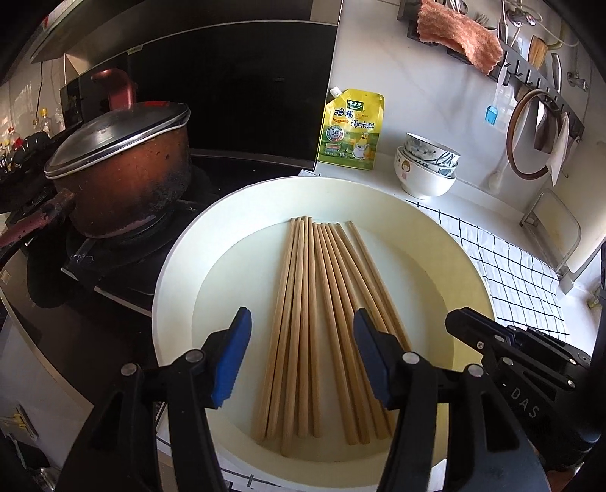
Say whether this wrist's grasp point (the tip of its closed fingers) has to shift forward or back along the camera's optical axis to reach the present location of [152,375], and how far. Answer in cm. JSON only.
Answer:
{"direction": "back", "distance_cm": 6.4}

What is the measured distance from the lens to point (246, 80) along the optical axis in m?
0.329

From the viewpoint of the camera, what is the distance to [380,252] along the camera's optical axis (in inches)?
10.46

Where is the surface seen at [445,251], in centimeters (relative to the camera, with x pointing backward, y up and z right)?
(-22.6, 0.3, 16.1)

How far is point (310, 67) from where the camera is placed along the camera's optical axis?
0.303 meters

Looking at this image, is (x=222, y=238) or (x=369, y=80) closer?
(x=222, y=238)

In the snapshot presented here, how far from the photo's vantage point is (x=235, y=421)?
130 millimetres

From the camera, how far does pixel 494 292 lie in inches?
10.93

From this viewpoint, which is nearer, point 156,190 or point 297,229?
point 156,190

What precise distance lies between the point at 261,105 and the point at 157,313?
15.68 inches

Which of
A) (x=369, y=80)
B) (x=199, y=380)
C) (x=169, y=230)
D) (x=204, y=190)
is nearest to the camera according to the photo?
(x=199, y=380)

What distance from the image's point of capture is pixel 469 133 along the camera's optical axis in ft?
1.244

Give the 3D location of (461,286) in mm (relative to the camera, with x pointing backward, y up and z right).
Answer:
(-206, -35, 171)

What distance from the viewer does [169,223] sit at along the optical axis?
0.242m

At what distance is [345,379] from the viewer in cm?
16.0

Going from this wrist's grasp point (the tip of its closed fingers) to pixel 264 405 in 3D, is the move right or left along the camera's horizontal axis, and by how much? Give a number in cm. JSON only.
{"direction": "left", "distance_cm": 2.7}

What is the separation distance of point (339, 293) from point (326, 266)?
0.033 m

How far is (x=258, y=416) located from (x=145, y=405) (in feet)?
0.351

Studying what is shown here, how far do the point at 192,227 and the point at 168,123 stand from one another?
0.104 m

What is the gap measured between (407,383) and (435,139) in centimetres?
53.7

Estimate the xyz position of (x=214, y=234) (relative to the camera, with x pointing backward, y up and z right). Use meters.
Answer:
(-0.211, 0.018, -0.084)

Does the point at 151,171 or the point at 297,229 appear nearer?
the point at 151,171

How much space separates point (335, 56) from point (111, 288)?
0.544m

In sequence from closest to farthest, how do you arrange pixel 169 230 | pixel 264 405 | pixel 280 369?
pixel 264 405 → pixel 280 369 → pixel 169 230

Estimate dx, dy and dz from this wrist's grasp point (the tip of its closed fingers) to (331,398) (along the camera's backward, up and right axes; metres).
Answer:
(-0.021, -0.076, 0.022)

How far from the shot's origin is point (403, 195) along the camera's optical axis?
428mm

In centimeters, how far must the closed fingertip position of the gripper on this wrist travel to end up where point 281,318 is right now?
6.6
